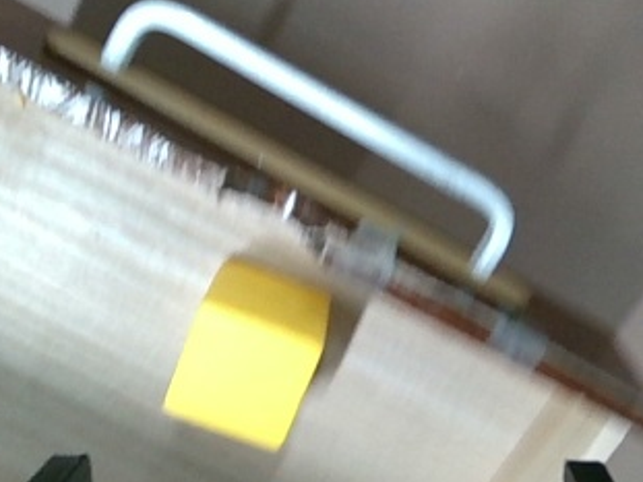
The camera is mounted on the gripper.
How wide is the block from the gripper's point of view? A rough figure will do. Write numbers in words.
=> forty-nine millimetres
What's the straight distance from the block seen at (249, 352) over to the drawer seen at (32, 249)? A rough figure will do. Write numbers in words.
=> one hundred fourteen millimetres
